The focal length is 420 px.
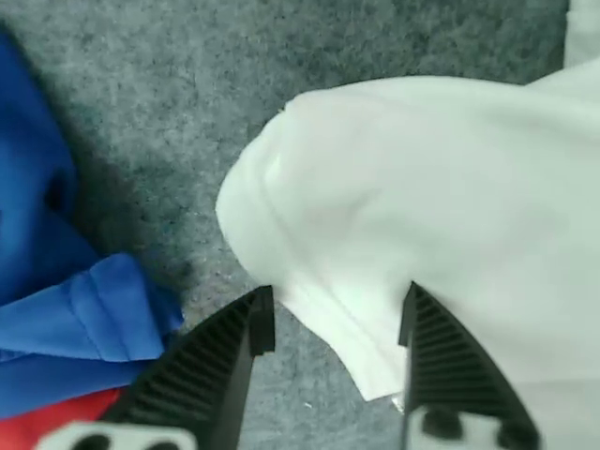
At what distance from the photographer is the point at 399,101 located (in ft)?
0.419

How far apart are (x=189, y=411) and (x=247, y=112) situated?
0.093 m

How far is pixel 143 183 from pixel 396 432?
151 mm

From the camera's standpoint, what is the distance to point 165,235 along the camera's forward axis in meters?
0.155

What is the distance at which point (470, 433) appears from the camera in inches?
2.83

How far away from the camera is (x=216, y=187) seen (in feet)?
0.489

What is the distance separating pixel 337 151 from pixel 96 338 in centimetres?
9.2

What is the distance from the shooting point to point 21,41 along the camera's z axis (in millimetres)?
132

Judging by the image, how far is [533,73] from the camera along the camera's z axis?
13.5 centimetres

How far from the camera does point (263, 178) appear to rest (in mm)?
134

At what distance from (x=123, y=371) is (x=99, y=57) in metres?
0.105

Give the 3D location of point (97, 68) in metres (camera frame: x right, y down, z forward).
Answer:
(-0.064, -0.050, 0.135)

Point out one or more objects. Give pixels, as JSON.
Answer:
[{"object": "blue shirt", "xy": [56, 281]}]

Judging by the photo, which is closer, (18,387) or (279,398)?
(18,387)

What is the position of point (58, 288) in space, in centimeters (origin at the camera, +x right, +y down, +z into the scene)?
(-6.2, 1.6, 10.9)

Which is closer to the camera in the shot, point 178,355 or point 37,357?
point 178,355

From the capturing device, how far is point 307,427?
0.190m

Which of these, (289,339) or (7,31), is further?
(289,339)
